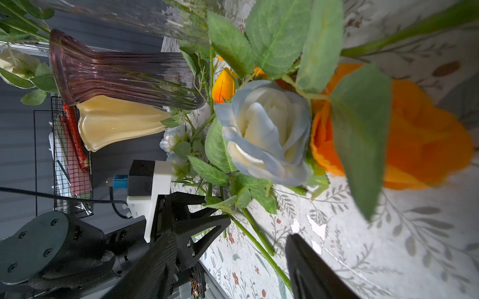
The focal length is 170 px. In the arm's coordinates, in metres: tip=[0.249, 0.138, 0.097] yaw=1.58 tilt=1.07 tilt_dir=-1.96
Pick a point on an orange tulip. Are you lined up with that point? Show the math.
Orange tulip: pixel (224, 85)
Going straight down, the gripper lands at: (327, 204)
Offset right in the image: about -0.125 m
Offset up in the image: about 0.109 m
Image right, in the arm's axes = (cos(yaw), sin(yaw)) = (cos(1.58), sin(1.58)) = (-0.009, 1.000)
Image up, in the arm's axes = (-sin(yaw), cos(yaw)) = (-1.000, -0.009)
Move = offset right * image right + offset up * image up = -0.125 * (-0.009, 1.000) + 0.109 * (-1.000, -0.009) = (-0.108, -0.126) m
New position = tip + move = (0.249, 0.138) + (-0.108, -0.126) = (0.141, 0.012) m
Length of the move = sqrt((-0.108)^2 + (-0.126)^2) = 0.166 m
Lined up (within 0.02 m)? 0.166 >= 0.02, so no
